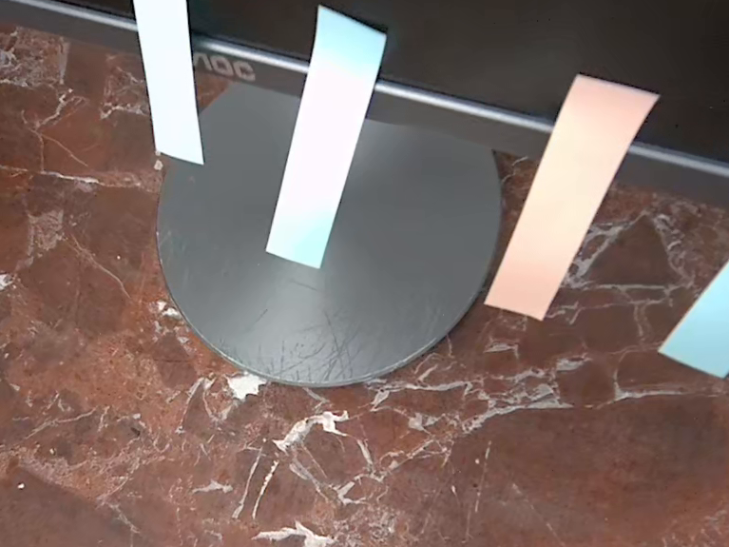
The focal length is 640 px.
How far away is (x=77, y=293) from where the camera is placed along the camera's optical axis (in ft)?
1.25

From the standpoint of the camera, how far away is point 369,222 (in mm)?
374

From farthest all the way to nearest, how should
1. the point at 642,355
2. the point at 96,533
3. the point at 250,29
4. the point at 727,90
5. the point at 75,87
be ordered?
1. the point at 75,87
2. the point at 642,355
3. the point at 96,533
4. the point at 250,29
5. the point at 727,90

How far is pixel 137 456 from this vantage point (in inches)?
13.43

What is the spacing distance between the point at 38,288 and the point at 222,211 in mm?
126

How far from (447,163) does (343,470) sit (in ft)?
0.56

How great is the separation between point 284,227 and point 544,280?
0.08 metres

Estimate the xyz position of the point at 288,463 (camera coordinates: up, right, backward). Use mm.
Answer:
(-98, -43, -338)

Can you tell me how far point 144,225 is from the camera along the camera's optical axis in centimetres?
39.4

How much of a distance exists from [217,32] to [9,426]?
0.27 m

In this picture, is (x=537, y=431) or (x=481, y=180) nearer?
(x=537, y=431)

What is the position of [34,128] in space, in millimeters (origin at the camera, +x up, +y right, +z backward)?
(89, -224, -424)

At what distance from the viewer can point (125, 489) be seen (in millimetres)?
334

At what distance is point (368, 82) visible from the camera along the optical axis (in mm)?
194

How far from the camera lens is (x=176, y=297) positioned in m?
0.36

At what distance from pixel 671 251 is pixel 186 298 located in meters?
0.27

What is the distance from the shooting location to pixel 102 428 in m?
0.35

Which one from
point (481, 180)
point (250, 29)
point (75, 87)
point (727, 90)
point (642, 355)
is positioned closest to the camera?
point (727, 90)

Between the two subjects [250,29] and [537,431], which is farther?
[537,431]

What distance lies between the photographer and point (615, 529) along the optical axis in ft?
1.06

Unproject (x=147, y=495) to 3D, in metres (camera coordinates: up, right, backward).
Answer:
(-0.115, -0.122, -0.333)

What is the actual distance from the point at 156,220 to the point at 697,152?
30.2cm

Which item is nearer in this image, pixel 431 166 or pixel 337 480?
pixel 337 480
